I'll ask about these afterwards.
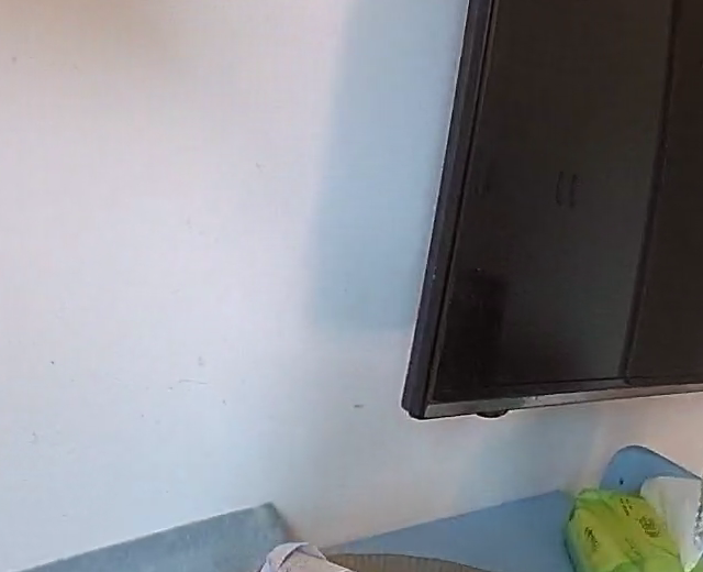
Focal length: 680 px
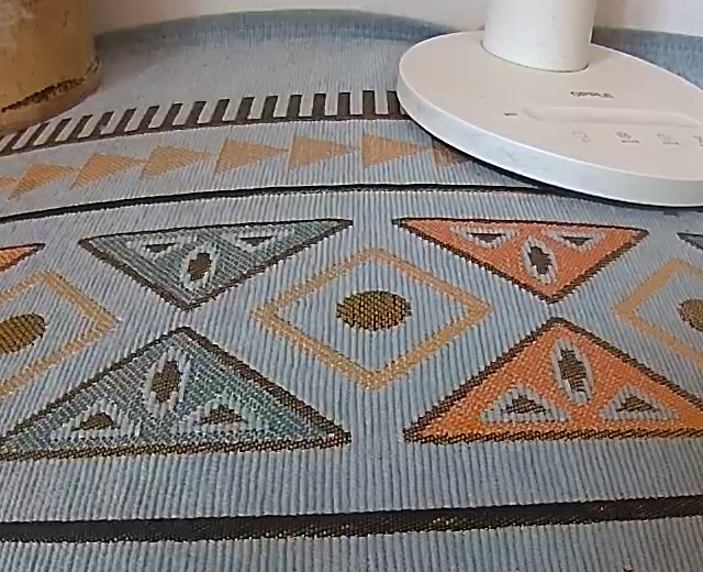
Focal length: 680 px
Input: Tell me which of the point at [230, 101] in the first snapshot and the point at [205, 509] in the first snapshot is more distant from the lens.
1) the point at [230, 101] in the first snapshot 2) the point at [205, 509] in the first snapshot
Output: 2
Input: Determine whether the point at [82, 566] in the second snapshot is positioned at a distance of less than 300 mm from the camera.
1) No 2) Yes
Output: 2
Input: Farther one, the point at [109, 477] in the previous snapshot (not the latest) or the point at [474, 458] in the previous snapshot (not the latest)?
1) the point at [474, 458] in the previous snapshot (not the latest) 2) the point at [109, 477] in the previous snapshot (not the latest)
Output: 1
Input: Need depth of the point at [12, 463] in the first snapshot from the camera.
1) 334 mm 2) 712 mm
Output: 1
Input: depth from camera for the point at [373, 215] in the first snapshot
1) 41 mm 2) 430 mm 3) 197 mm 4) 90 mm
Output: 2
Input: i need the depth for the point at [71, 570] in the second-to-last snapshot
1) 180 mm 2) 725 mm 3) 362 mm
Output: 3
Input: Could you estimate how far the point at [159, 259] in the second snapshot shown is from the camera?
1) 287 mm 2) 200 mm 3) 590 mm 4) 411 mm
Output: 2
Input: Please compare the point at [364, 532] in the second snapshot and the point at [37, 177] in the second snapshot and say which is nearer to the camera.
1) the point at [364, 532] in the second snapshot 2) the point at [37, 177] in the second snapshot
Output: 1
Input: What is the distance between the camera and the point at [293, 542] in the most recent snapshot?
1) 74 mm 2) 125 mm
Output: 2
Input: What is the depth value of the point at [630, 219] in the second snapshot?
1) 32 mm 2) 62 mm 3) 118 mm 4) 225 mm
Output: 4
